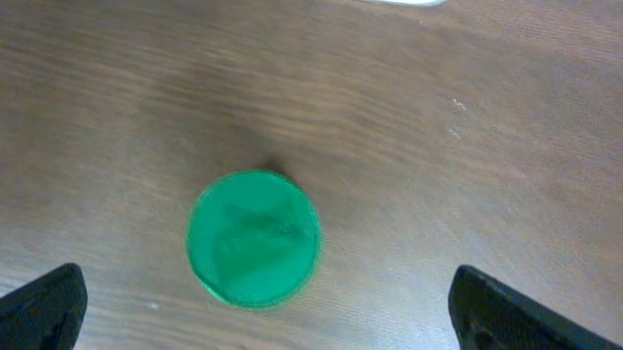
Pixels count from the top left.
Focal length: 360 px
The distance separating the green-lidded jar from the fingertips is eight centimetres.
